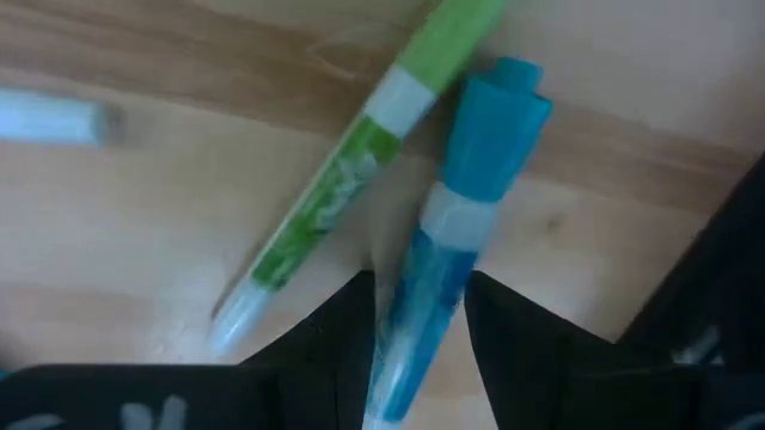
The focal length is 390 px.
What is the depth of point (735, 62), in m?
0.09
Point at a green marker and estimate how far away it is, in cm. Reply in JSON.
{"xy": [423, 71], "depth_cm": 7.8}
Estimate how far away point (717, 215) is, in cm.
12.0
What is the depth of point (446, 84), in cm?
8.0
